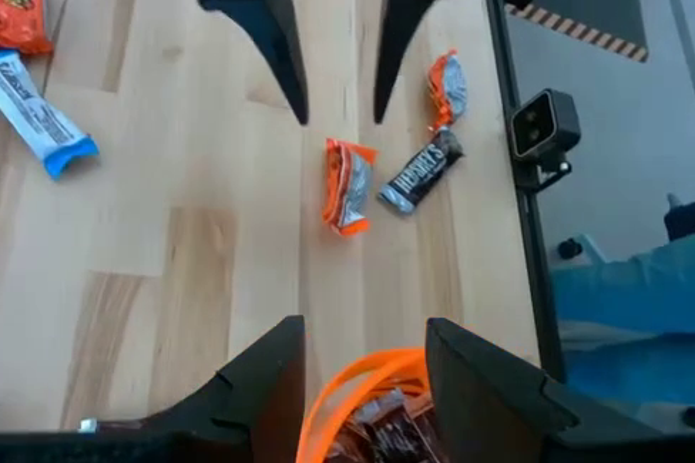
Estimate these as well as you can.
Query: Lining up with the orange candy bar at (19, 23) — what's the left/right and up/down move for the gripper, in millimetres?
Result: Left by 209 millimetres, up by 96 millimetres.
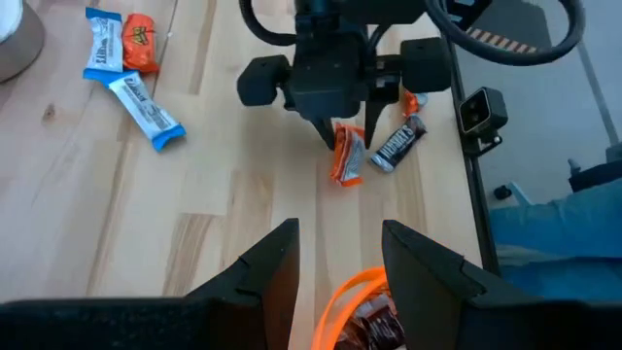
Query: Lining up with the orange candy bar at (139, 28) — what's the left/right and up/down move for the gripper, in millimetres?
Result: Left by 196 millimetres, up by 91 millimetres.
